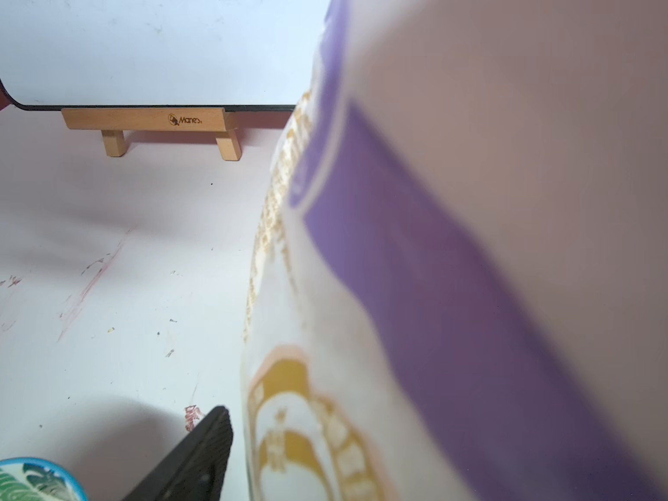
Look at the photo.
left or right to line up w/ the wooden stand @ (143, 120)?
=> left
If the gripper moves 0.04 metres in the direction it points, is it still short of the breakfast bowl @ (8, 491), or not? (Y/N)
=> N.
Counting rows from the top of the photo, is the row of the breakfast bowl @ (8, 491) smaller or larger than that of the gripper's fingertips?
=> Larger.
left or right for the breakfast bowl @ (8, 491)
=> left
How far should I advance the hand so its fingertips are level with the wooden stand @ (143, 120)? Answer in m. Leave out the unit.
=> 0.264
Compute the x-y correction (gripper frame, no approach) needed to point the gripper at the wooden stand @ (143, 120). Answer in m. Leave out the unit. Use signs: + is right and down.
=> (-0.204, -0.070)
